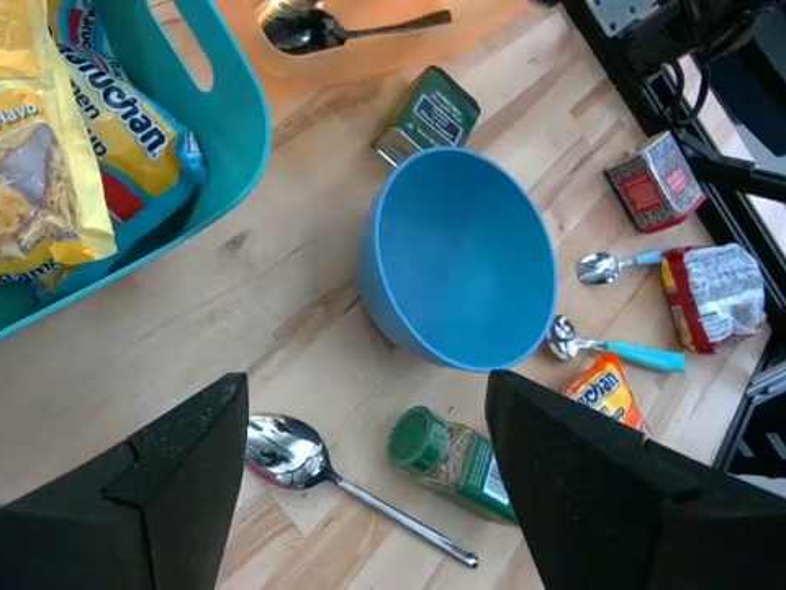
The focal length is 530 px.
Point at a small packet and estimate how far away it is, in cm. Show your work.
Location: (713, 276)
Endpoints: (705, 247), (727, 340)
Apparent size = sqrt((727 - 705)**2 + (340 - 247)**2) = 96 px
Physical size ~ 9.4 cm
Depth = focal length * physical size / apparent size = 530 * 9.4 / 96 = 51.9 cm
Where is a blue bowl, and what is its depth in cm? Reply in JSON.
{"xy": [457, 279], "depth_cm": 40.9}
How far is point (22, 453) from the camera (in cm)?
27.3
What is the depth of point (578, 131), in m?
0.54
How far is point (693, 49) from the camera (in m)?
0.53
